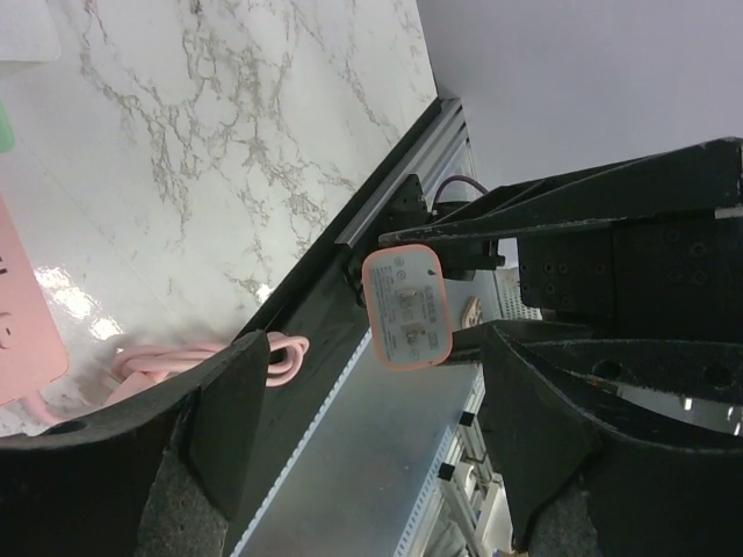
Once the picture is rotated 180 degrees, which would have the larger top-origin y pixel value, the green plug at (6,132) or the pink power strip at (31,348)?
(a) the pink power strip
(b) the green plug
b
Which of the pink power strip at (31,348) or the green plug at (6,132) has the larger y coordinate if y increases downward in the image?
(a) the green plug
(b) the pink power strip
b
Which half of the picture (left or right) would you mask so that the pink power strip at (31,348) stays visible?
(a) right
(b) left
a
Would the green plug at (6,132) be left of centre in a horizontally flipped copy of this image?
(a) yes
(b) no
b
